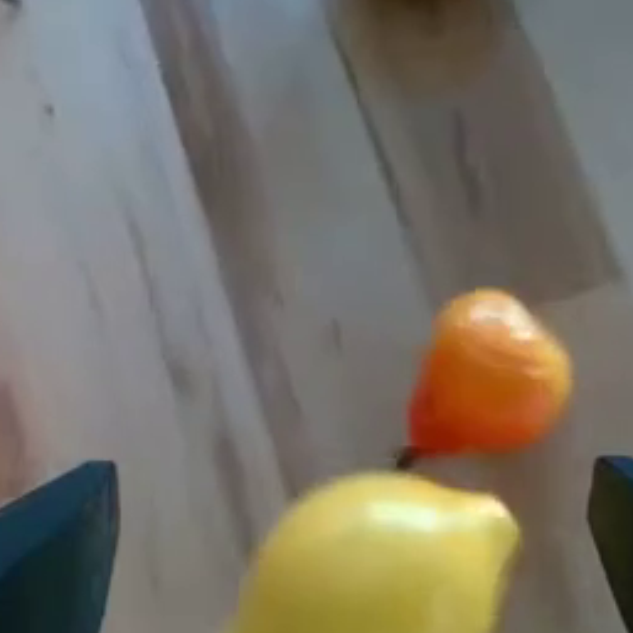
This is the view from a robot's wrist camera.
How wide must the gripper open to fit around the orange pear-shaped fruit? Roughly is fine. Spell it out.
Three centimetres.
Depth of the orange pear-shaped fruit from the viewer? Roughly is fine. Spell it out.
Sixteen centimetres.
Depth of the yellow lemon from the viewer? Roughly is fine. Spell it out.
Fourteen centimetres.
